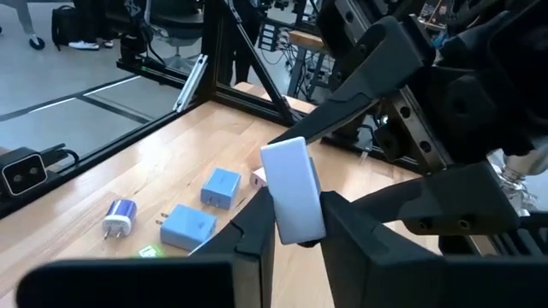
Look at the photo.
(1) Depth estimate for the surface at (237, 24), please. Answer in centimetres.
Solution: about 60.4 cm
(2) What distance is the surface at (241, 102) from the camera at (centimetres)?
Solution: about 69.9 cm
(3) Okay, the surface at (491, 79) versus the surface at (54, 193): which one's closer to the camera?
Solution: the surface at (491, 79)
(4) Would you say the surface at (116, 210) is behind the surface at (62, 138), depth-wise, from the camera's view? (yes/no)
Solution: no
